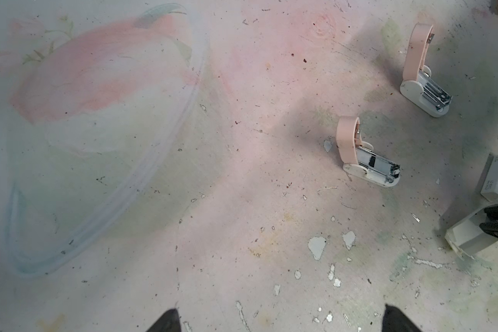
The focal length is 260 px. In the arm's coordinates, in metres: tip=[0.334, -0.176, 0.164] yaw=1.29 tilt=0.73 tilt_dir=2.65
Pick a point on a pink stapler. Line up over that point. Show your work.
Pink stapler: at (419, 88)
Spot straight below the gripper: (247, 269)
Gap right in the image: about 0.188 m
Gap up in the image: about 0.178 m
Image right, in the arm's axes = (cos(yaw), sin(yaw)) = (cos(1.29), sin(1.29)) = (0.277, 0.961)
Image up, in the arm's axes = (-sin(yaw), cos(yaw)) = (-0.961, 0.277)
Move = gap right * image right + gap up * image up = 0.188 * (0.277, 0.961) + 0.178 * (-0.961, 0.277) = (-0.119, 0.230) m
Target = tip + move = (0.334, -0.176) + (-0.119, 0.230) = (0.215, 0.054) m
Distance to move = sqrt((-0.119)^2 + 0.230^2) = 0.259 m
Lined up already (within 0.02 m)? 0.259 >= 0.02, so no
